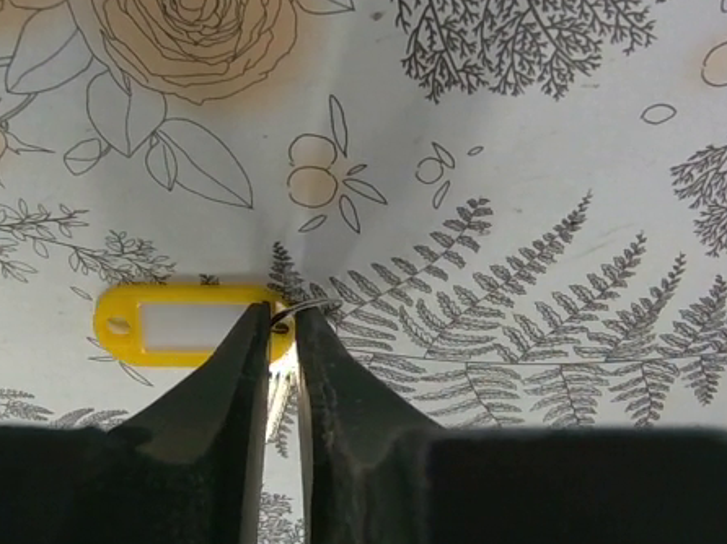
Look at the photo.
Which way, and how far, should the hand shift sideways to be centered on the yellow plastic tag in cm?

left 3.9

